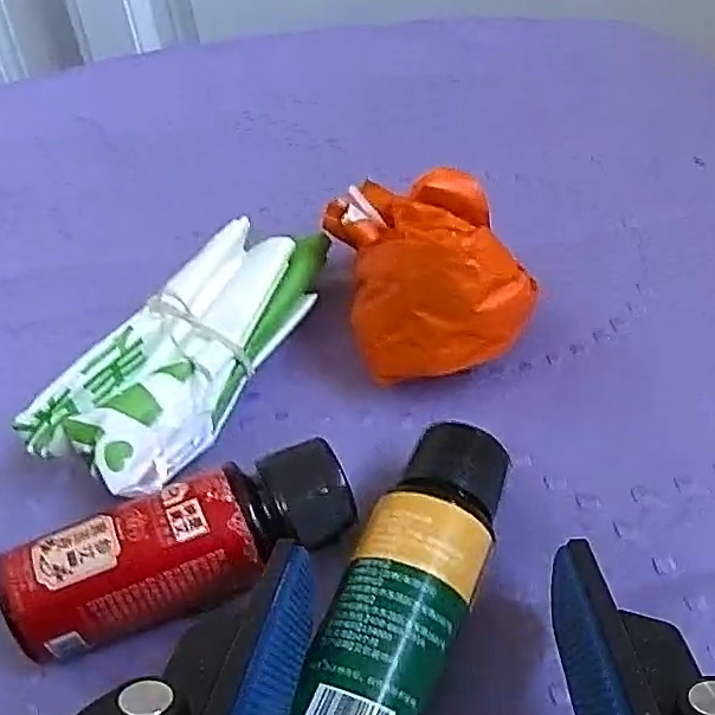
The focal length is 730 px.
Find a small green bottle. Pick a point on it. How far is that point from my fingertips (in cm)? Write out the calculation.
Where the fingertips would meet: pixel (441, 581), depth ≈ 12.9 cm
Small green bottle: pixel (375, 661), depth ≈ 10.6 cm
Forward = object depth − fingertip depth = 10.6 − 12.9 = -2.3 cm
Right of the fingertips ≈ -1.0 cm
Down from the fingertips ≈ 0.7 cm
Distance = √(forward² + right² + down²) = √((-2.3)² + (-1.0)² + 0.7²) = 2.6 cm
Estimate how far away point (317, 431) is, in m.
0.163
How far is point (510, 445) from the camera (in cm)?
15.6
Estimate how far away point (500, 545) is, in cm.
14.0
